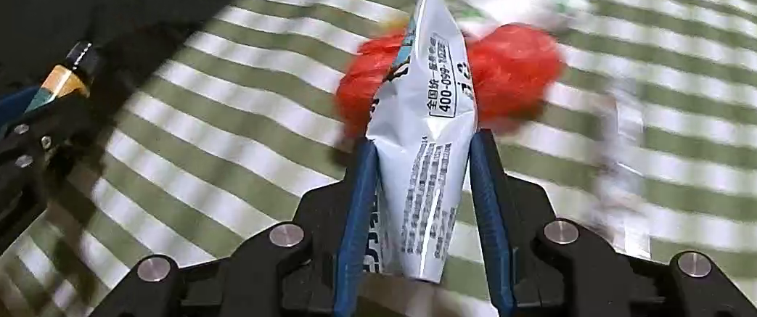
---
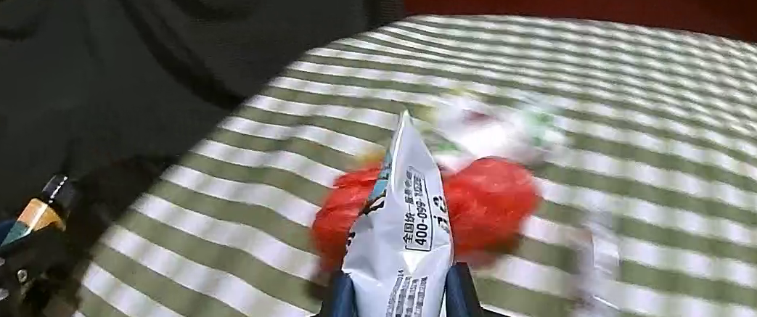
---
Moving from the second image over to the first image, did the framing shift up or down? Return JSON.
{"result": "down"}
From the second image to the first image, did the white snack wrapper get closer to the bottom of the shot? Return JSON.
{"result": "no"}
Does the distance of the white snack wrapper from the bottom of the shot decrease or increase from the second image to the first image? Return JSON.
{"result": "increase"}
